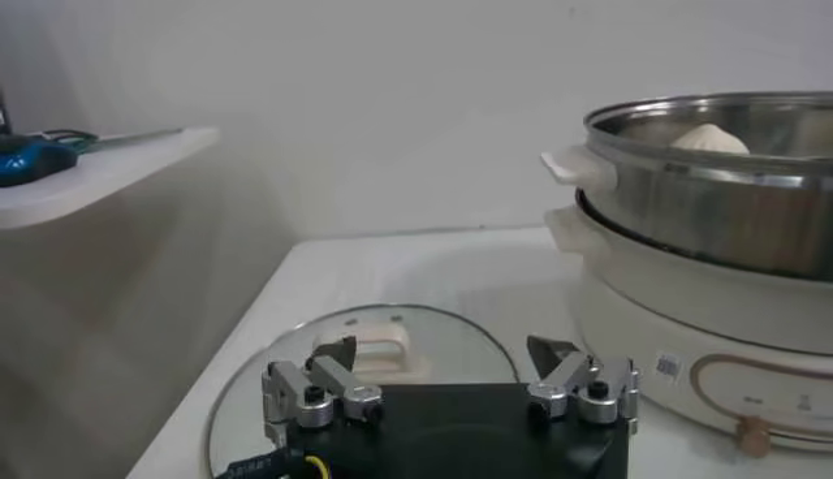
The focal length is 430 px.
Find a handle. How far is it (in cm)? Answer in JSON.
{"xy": [579, 169], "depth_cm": 33.6}
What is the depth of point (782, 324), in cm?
26.9
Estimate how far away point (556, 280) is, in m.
0.559
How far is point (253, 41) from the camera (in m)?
0.609
